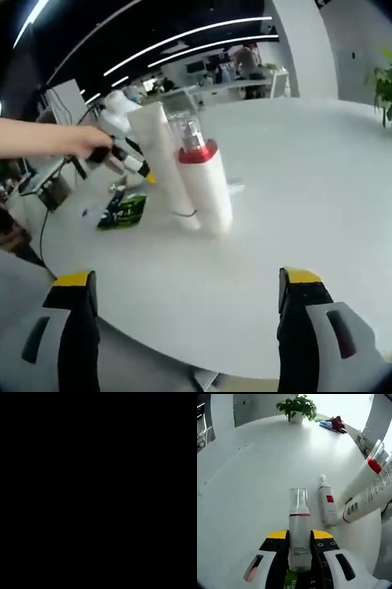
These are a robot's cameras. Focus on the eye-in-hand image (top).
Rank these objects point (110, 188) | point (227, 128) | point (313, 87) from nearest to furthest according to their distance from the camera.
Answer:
point (110, 188) → point (227, 128) → point (313, 87)

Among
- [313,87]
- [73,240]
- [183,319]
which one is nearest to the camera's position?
[183,319]

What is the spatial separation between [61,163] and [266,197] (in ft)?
2.427

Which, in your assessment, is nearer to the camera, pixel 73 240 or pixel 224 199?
pixel 224 199

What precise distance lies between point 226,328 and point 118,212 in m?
0.318

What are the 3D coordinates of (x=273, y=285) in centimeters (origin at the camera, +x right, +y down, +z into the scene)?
(9.0, 10.1, 16.3)

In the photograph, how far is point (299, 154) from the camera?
0.341 meters

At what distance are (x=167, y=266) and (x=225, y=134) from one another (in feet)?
1.512

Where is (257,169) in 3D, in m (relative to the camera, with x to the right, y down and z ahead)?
(0.129, -0.055, 0.342)

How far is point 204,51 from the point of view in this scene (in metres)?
3.880

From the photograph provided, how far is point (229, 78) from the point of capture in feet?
10.058

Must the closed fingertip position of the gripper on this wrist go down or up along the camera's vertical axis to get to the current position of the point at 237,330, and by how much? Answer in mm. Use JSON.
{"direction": "down", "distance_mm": 83}

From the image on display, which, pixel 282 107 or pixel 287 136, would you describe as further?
pixel 282 107

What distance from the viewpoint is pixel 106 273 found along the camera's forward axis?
235 millimetres

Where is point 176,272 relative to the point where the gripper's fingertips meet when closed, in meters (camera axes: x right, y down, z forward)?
(-0.029, 0.046, 0.086)

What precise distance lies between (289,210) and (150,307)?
0.787 feet

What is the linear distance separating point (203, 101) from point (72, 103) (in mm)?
3661

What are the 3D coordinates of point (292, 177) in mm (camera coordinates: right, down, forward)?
(182, -35, 291)

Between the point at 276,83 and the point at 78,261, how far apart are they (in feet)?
6.419

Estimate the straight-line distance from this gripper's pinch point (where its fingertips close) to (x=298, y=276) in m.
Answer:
0.074

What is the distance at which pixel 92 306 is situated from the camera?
68 mm

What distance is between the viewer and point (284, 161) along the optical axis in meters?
0.338

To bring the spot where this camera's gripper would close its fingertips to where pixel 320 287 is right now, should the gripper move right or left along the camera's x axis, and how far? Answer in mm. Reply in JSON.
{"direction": "right", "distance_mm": 62}

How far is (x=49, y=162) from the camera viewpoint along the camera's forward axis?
63.5cm

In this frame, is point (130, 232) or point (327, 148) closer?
point (130, 232)

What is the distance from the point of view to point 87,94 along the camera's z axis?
4001 mm

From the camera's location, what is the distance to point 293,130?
449 mm
